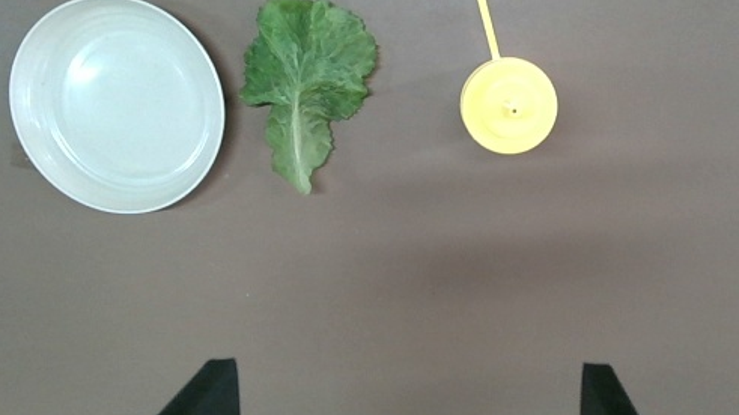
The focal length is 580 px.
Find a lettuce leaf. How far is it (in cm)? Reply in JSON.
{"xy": [310, 59], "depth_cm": 52.0}
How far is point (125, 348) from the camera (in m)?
0.59
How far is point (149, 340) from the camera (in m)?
0.59
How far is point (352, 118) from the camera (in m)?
0.54
